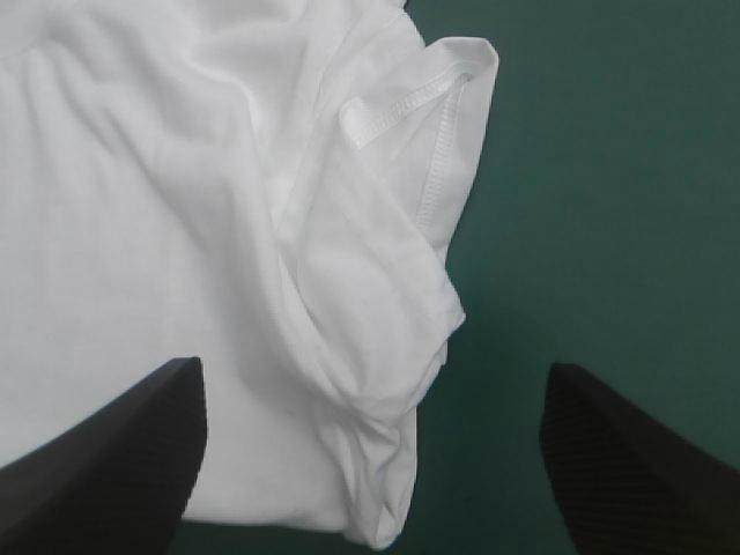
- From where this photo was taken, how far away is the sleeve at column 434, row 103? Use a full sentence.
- The image puts the sleeve at column 434, row 103 at a depth of 26.3 cm.
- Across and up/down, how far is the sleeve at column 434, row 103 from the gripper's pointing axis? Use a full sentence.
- It's 2.8 cm to the right and 4.4 cm up in the gripper's frame.
